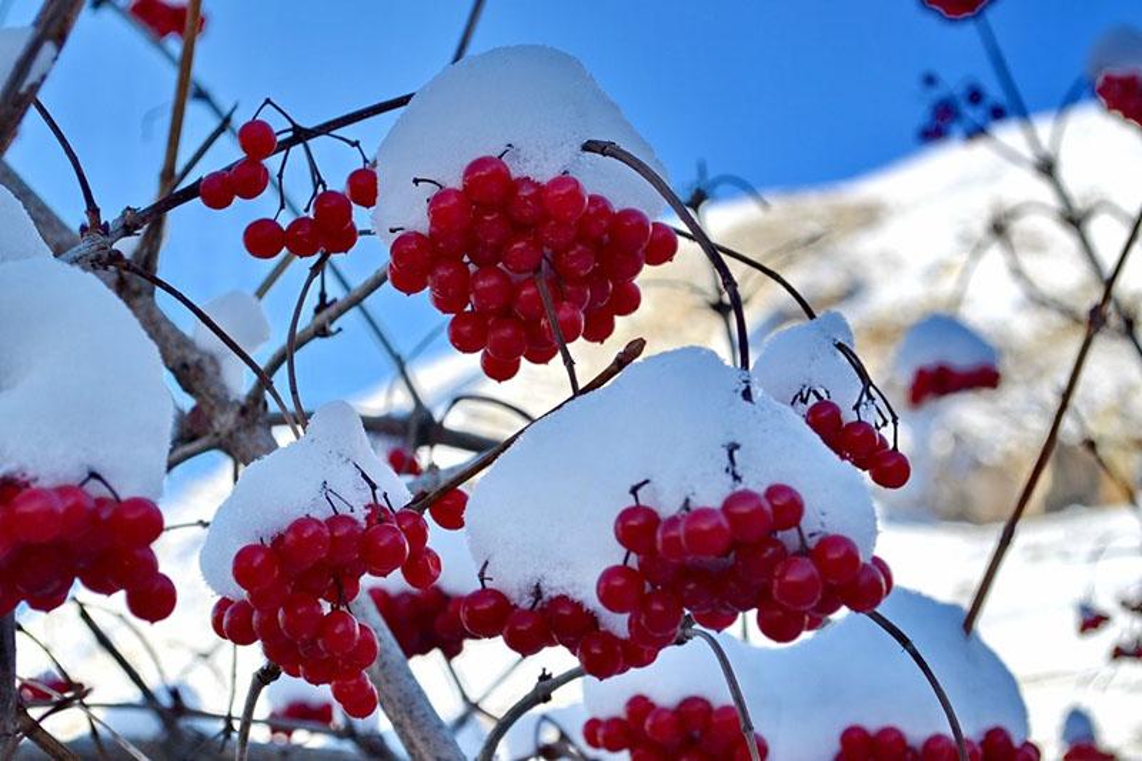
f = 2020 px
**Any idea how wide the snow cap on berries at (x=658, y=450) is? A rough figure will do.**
~6 cm

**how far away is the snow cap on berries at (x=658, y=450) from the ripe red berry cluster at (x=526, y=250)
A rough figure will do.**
~5 cm

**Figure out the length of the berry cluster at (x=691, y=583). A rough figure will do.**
~7 cm

